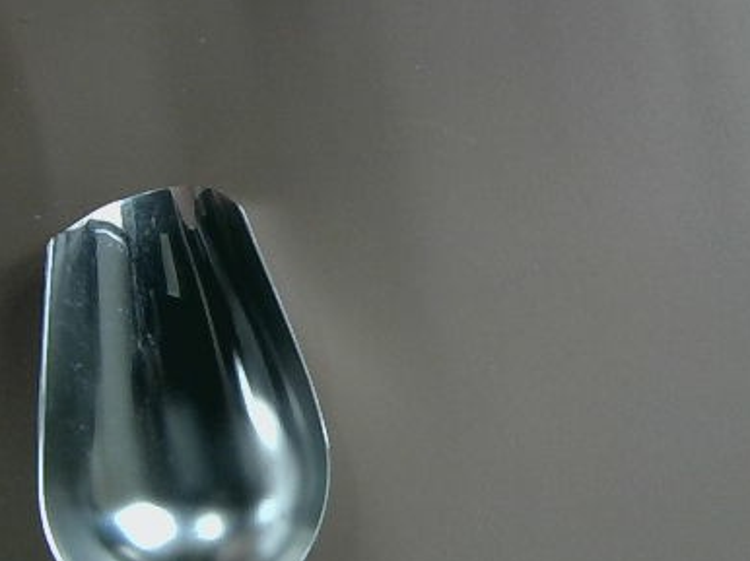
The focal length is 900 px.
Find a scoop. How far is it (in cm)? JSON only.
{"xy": [179, 424], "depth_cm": 31.5}
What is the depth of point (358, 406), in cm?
33.5
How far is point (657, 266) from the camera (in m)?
0.33
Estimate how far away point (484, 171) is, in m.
0.33
